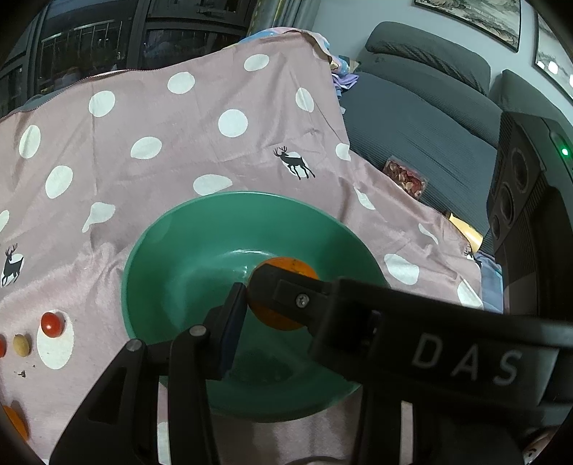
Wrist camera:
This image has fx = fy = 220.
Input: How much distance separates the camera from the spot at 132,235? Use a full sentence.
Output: Measured from the camera, the spot at 132,235 is 0.220 metres away.
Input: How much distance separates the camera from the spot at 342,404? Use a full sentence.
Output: Measured from the camera, the spot at 342,404 is 0.149 metres away.
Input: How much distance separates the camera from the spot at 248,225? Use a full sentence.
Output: Measured from the camera, the spot at 248,225 is 0.236 metres away.
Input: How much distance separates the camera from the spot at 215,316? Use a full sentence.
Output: Measured from the camera, the spot at 215,316 is 0.085 metres away.
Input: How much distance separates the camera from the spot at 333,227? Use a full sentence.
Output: Measured from the camera, the spot at 333,227 is 0.220 metres away.
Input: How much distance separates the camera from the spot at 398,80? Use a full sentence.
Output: Measured from the camera, the spot at 398,80 is 0.605 metres away.
